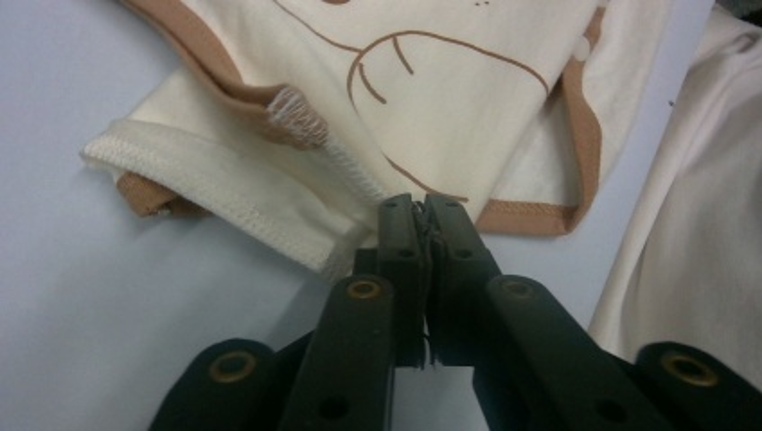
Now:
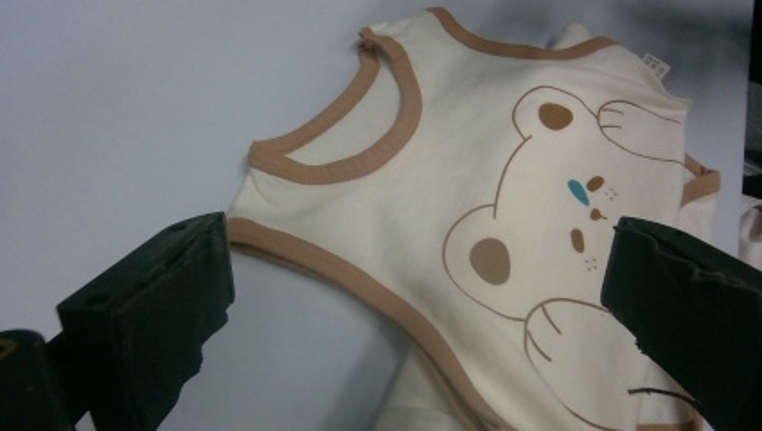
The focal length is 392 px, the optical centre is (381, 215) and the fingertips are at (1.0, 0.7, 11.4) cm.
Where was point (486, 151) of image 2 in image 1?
out of view
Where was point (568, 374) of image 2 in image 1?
[407, 123]
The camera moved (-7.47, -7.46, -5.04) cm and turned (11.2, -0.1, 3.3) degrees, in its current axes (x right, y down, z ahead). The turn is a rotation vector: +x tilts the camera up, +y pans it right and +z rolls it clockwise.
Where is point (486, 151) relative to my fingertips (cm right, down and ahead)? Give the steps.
Same point in image 1: out of view, so can't triangulate
Estimated depth ≈ 22.7 cm
Right of the camera = (x - centre x) × depth / focal length = (486 - 381) × 22.7 / 392 = 6.1 cm
Down from the camera = (y - centre y) × depth / focal length = (151 - 215) × 22.7 / 392 = -3.7 cm
Offset = (right, down, depth) - fingertips = (6.1, -3.7, 22.7) - (1.0, 0.7, 11.4) = (5.1, -4.4, 11.3) cm
Between the fingers? no
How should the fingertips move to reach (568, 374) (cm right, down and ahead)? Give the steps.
Same point in image 1: (407, 123)
Lens distortion: small
Without the rotation = (407, 123) rotated by (-11.2, 0.1, -3.3) degrees = (404, 200)
Shift in y = 200 - 374 = -174 px
Pixels from centre = 200 - 215 = -15 px
Depth = (focal length × move down - pixels from centre × move ahead) / shift = (392 × (-7.46) - (-15) × (-5.04)) / (-174) = (-2924.32 - 75.6) / (-174) = -2999.92 / (-174) = 17.2 cm
Right of the camera = (x - centre x) × depth / focal length = (568 - 381) × 17.2 / 392 = 8.2 cm
Down from the camera = (y - centre y) × depth / focal length = (374 - 215) × 17.2 / 392 = 7.0 cm
Offset = (right, down, depth) - fingertips = (8.2, 7.0, 17.2) - (1.0, 0.7, 11.4) = (7.2, 6.3, 5.8) cm
Between the fingers? no
